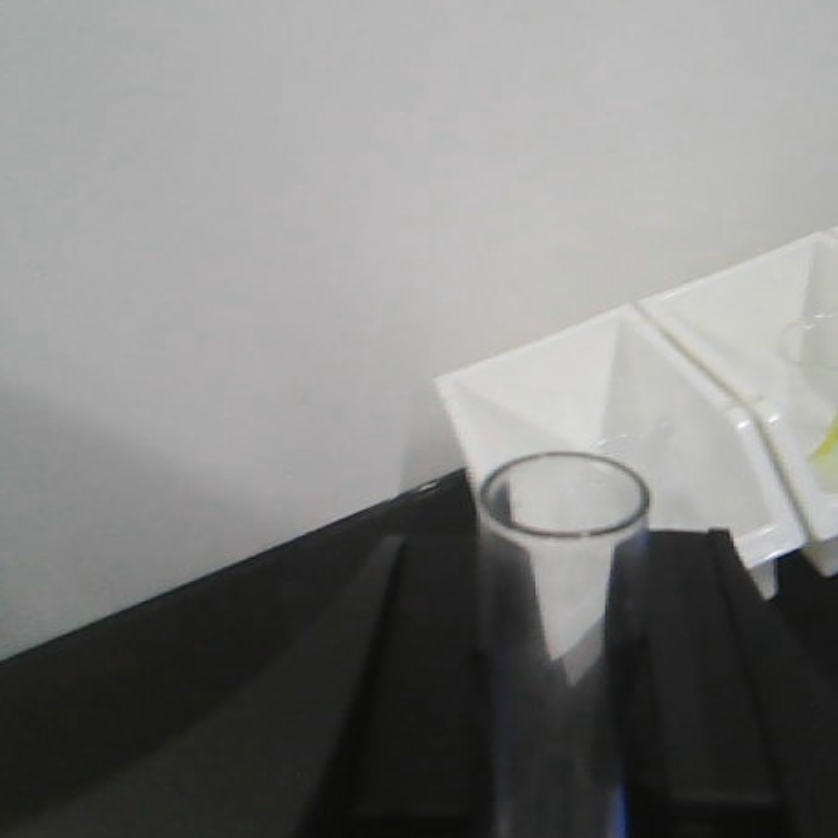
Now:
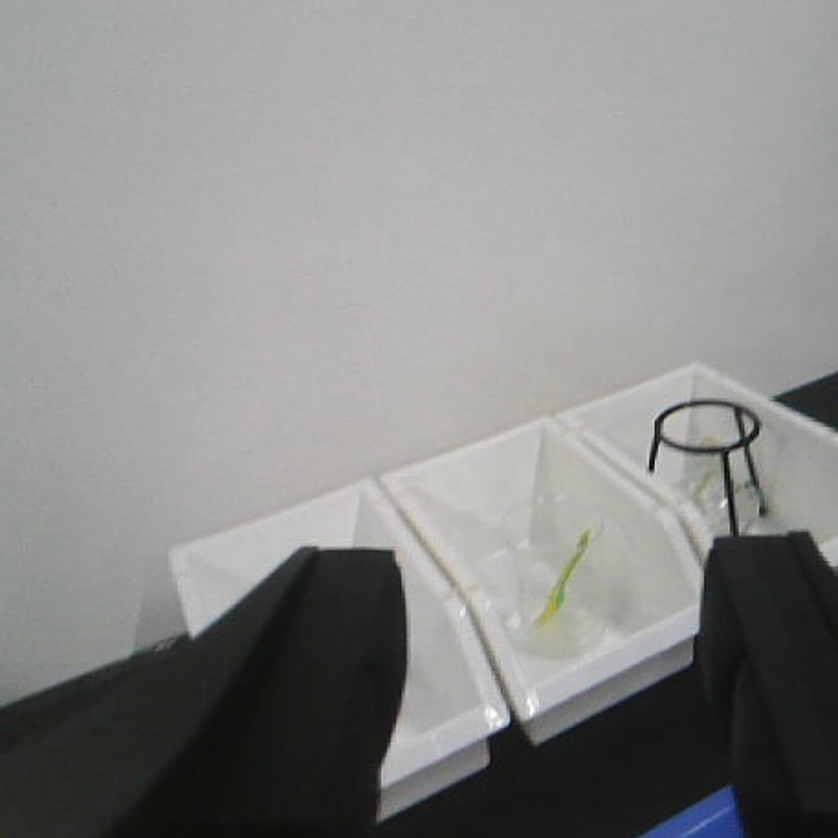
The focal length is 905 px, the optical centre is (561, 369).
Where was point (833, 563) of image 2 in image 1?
out of view
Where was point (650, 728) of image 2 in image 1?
out of view
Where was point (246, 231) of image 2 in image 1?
[486, 36]
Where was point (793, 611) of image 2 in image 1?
on the gripper
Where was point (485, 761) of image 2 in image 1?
[771, 590]
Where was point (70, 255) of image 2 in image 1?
[318, 71]
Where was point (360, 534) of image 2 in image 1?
[622, 357]
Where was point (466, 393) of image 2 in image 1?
[720, 216]
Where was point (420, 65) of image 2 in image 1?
out of view
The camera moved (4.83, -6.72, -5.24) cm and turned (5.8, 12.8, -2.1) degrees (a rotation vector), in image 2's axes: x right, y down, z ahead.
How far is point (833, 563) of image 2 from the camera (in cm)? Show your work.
Same point in image 1: out of view, so can't triangulate
Estimated depth ~ 64.6 cm
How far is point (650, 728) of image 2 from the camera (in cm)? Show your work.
Same point in image 1: out of view, so can't triangulate
Estimated depth ~ 60.2 cm
